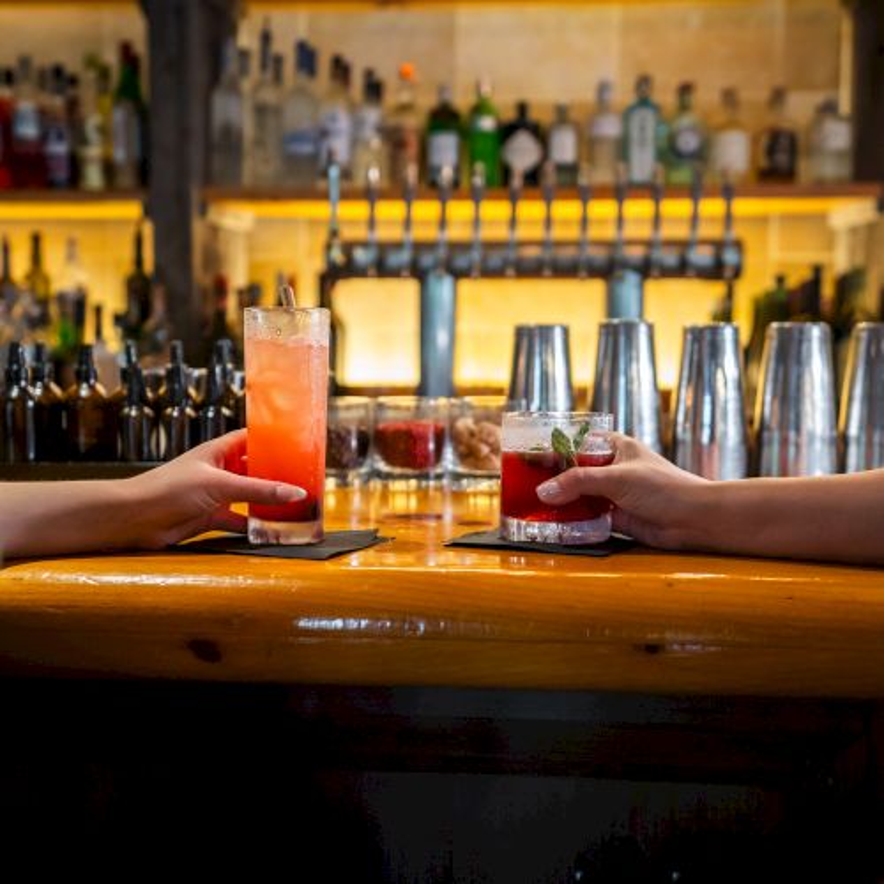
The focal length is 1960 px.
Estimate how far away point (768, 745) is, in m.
1.87
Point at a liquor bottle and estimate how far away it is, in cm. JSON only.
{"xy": [266, 117], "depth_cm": 362.8}
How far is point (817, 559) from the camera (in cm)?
185.6
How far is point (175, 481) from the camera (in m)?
1.90
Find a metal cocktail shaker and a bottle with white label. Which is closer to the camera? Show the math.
Metal cocktail shaker: pixel (711, 403), depth ≈ 227.9 cm
Bottle with white label: pixel (301, 121), depth ≈ 363.0 cm
Compare the depths: 227.9 < 363.0
Closer to the camera: metal cocktail shaker
